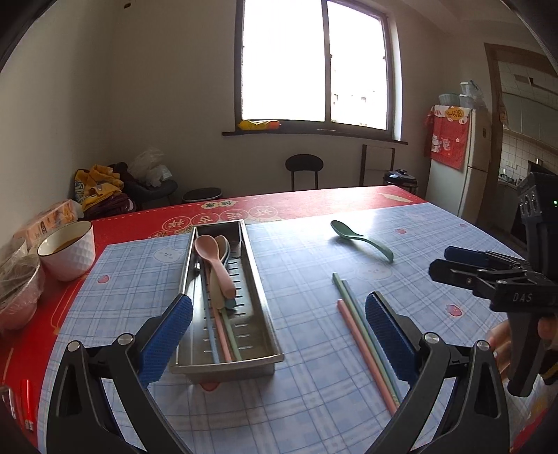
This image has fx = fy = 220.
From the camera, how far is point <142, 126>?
98.3 cm

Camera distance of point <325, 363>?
18.2 cm

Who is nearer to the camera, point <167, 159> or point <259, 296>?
Point <259, 296>

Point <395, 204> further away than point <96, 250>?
Yes

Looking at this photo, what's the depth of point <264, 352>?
19.5 cm

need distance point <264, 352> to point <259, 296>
6.1 cm

